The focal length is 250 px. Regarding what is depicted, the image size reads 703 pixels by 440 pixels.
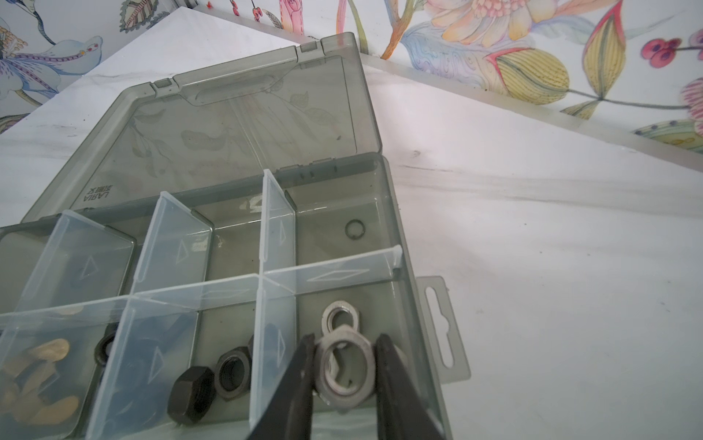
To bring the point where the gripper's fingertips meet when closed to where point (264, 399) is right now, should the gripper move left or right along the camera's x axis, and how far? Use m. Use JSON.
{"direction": "left", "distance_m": 0.032}

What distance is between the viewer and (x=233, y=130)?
0.860 ft

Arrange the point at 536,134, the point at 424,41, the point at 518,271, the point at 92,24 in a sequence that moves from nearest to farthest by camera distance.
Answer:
1. the point at 518,271
2. the point at 536,134
3. the point at 424,41
4. the point at 92,24

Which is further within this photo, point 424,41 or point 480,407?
point 424,41

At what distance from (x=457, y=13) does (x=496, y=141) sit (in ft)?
0.405

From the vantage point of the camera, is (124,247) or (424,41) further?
(424,41)

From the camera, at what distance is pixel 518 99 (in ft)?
0.803

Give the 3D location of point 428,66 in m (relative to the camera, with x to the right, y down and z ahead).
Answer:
(0.099, -0.151, 0.282)

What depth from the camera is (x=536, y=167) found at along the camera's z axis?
0.620 feet

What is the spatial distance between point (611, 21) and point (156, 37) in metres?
0.563

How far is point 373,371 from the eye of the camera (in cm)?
8.3

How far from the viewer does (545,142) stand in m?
0.198

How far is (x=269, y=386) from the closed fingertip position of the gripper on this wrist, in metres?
0.044

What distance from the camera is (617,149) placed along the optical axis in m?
0.185

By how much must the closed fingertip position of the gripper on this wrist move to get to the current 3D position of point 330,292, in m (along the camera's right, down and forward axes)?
(-0.007, 0.004, 0.074)

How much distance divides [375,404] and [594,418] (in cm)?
10.9

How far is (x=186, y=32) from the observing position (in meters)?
0.392

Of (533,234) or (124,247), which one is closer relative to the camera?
(533,234)

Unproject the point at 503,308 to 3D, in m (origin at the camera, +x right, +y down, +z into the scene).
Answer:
(0.099, 0.058, 0.151)

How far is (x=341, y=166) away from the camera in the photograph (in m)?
0.166

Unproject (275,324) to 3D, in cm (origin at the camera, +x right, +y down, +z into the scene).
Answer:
(-3.5, 5.7, 12.9)

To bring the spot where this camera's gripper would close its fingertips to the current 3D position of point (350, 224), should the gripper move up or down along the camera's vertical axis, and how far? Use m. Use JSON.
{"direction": "up", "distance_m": 0.038}

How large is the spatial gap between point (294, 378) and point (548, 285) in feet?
0.537

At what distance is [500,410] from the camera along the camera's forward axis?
0.130 metres

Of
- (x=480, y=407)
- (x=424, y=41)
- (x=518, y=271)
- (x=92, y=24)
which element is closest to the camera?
(x=480, y=407)

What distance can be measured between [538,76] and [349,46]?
192mm

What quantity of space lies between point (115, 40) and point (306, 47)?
39.7 cm
